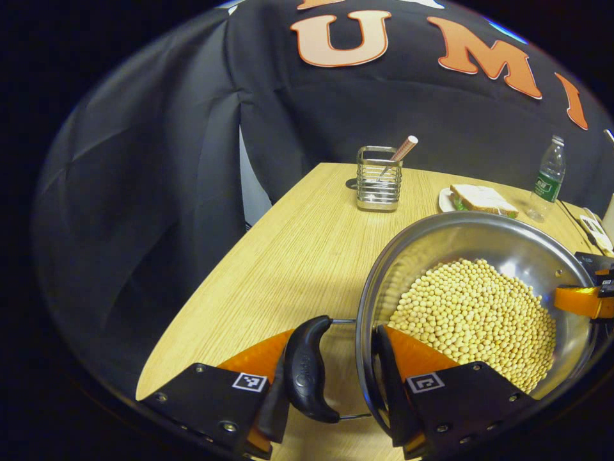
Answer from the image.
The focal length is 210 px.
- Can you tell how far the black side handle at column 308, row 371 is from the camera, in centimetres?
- 7.6 cm
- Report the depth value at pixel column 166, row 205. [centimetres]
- 45.1 cm
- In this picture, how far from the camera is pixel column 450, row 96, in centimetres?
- 32.2 cm
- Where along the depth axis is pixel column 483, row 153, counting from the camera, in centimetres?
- 38.4 cm
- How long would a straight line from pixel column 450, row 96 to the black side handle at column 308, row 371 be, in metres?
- 0.669 m
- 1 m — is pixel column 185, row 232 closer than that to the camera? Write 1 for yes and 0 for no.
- 1
